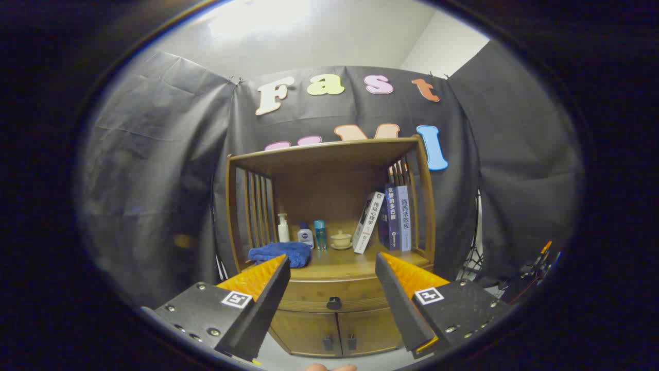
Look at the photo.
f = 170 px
I need the actual distance from point [290, 170] to the small white-and-blue bottle @ [305, 236], not the on-screen one. Answer in centimetres.

Approximately 32.1cm

Looking at this photo, what's the depth of the small dark knob @ [334, 303] in centimetres?

Approximately 32.9cm

Is the countertop @ [340, 265] nearer the camera than the white pump bottle @ [283, 228], or is it the reverse?

The countertop

Estimate the distance between the camera and the small white-and-blue bottle @ [305, 236]. Answer in centimetres.

Approximately 69.6cm

Tell me how far into the scene the lidded tea cup @ [341, 239] sits, measured from the camera. Answer in centimetres.

Approximately 63.4cm

